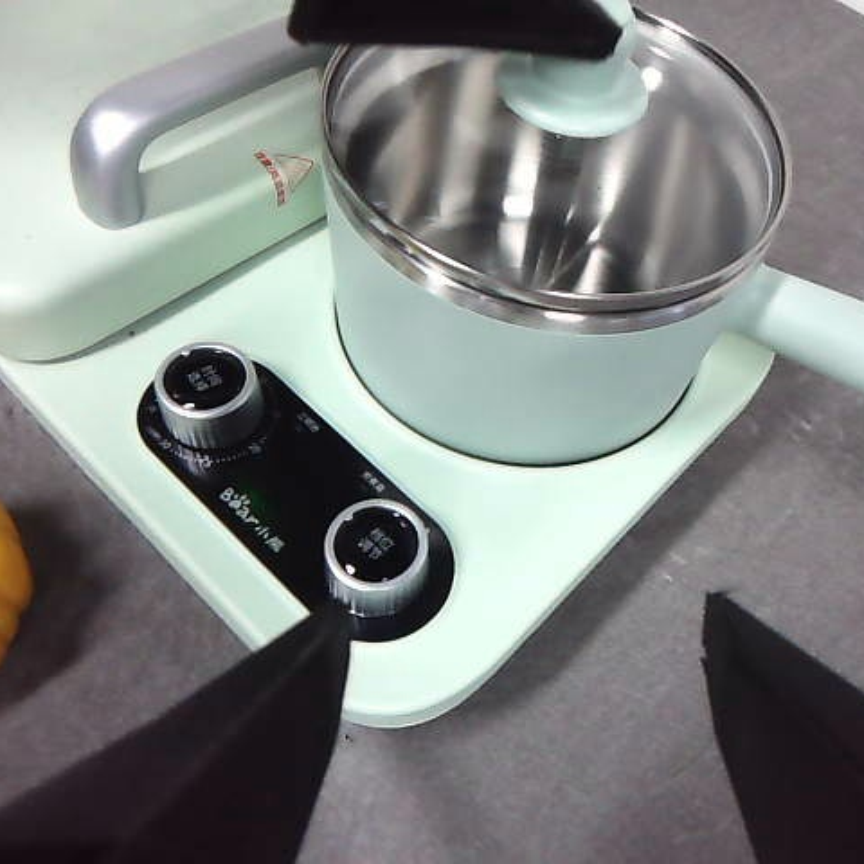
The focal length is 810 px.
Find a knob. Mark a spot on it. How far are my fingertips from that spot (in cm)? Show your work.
Where the fingertips would meet: pixel (531, 624), depth ≈ 12.3 cm
Knob: pixel (209, 395), depth ≈ 27.6 cm
Forward = object depth - fingertip depth = 27.6 - 12.3 = 15.3 cm
Right of the fingertips ≈ -10.8 cm
Down from the fingertips ≈ -4.1 cm
Straight-line distance = √(forward² + right² + down²) = √(15.3² + (-10.8)² + (-4.1)²) = 19.2 cm
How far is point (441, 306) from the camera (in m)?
0.241
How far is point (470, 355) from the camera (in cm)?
25.4
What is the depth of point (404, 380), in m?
0.283
